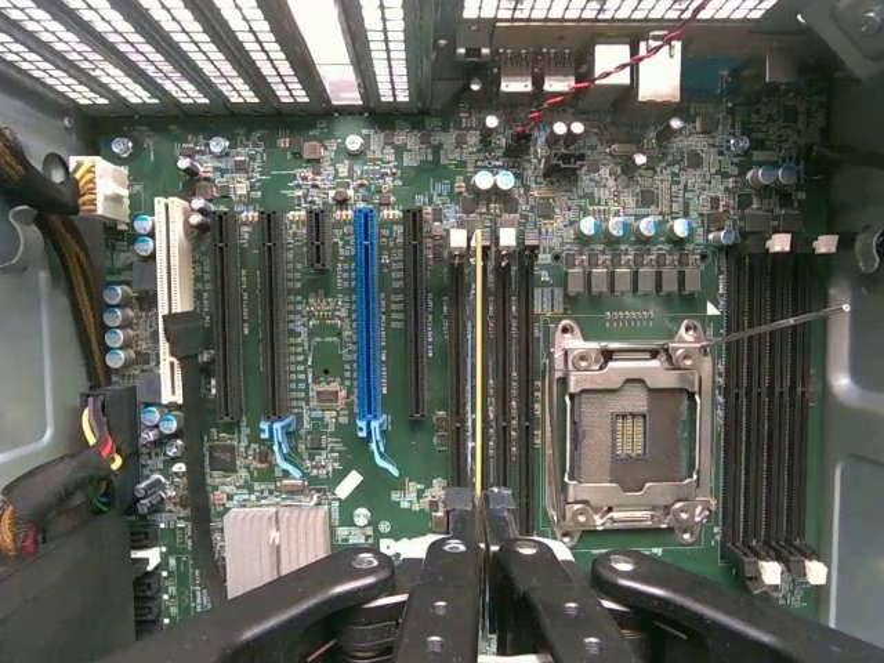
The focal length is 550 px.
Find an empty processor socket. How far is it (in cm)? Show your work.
Location: (627, 423)
Opposite edges: (628, 341), (628, 528)
Size in pixels = 528 - 341 = 187 px
Real size ~ 8.4 cm
Distance = focal length * real size / size in pixels = 550 * 8.4 / 187 = 24.7 cm
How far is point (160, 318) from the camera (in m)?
0.222
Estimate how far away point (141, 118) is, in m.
0.234
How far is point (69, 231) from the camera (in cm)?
21.2
